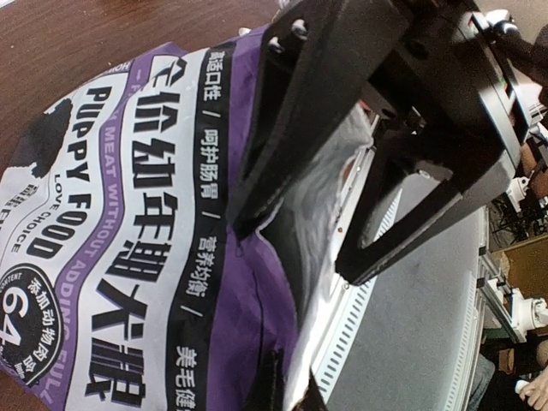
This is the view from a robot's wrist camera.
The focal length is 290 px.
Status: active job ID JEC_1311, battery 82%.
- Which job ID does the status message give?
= JEC_1311
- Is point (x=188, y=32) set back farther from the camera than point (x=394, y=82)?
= Yes.
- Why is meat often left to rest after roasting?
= Resting lets the juices settle back through the meat so it stays moist when cut.
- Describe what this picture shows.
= A black robot gripper is at the edge of a purple and white bag of puppy food lying on a dark brown wooden surface.
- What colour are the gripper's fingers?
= Black
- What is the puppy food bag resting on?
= The bag is on a dark brown wooden surface.
